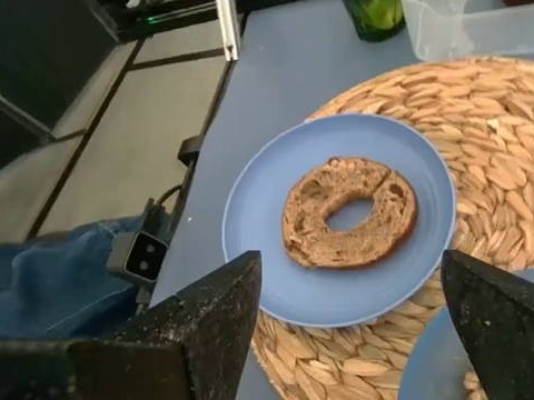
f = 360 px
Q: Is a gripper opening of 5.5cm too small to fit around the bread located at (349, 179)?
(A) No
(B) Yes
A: (B) Yes
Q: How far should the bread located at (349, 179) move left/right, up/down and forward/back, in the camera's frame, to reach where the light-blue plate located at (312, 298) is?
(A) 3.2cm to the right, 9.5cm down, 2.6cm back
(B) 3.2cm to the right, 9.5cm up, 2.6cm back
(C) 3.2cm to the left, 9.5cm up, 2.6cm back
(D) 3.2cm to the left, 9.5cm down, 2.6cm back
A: (D) 3.2cm to the left, 9.5cm down, 2.6cm back
